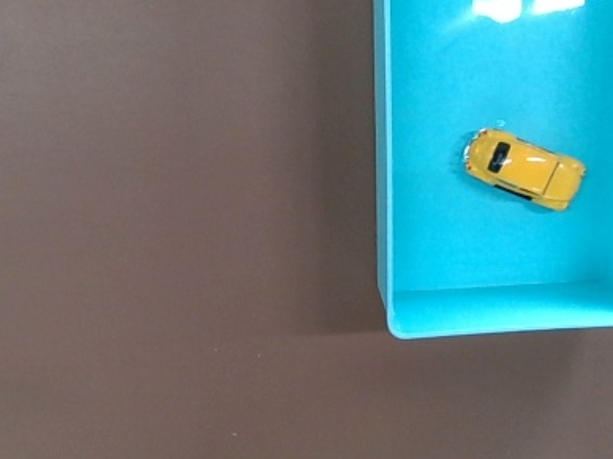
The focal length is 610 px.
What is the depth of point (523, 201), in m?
0.569
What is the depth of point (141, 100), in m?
0.543
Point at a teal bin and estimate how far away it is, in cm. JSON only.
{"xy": [560, 24], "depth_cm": 52.9}
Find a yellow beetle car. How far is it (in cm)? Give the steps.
Location: (545, 177)
Opposite edges: (468, 146), (578, 190)
Span in the image = sqrt((578 - 468)^2 + (190 - 146)^2) = 118 px
Actual span ≈ 10.4 cm
Distance from the camera = focal length * actual span / span in the image = 610 * 10.4 / 118 = 53.8 cm
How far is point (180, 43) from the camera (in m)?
0.531
